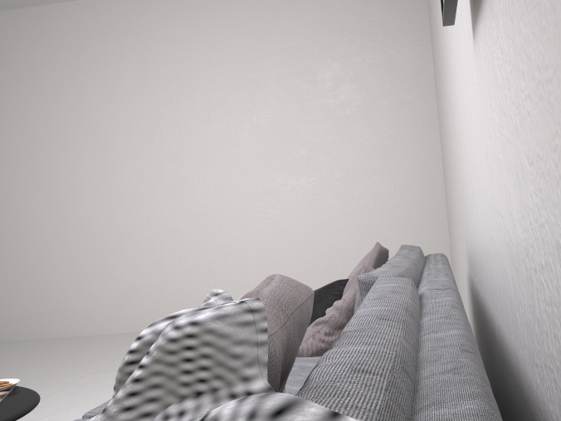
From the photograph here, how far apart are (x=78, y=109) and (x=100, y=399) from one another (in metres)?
3.69

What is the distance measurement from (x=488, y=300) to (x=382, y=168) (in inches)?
181

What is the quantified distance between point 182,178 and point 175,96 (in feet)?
2.52

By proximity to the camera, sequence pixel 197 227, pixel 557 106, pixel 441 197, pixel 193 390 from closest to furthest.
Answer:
pixel 193 390
pixel 557 106
pixel 441 197
pixel 197 227

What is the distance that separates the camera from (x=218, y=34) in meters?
6.90

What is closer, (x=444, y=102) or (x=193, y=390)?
(x=193, y=390)

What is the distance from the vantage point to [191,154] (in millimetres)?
6958

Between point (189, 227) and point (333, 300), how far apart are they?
432cm

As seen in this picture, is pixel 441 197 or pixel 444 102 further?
pixel 441 197

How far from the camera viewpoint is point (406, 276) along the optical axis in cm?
205

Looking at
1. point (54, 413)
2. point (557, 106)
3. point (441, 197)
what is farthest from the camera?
point (441, 197)

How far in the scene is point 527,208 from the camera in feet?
3.43

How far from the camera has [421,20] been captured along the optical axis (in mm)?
6523

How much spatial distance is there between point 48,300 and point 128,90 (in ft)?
7.12

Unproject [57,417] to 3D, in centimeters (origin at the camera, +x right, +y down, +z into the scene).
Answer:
(-117, 109, 395)

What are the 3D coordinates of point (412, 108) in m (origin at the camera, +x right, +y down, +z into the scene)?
(1.18, -0.92, 6.54)

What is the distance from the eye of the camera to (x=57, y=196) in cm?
723

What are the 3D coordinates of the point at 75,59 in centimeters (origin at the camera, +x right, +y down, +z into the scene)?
(-197, -145, 719)

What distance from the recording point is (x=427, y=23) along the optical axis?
6.51 m

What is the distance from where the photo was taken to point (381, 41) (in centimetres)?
660

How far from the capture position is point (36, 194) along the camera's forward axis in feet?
23.9

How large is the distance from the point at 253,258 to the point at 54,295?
6.59ft

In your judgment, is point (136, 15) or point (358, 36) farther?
point (136, 15)
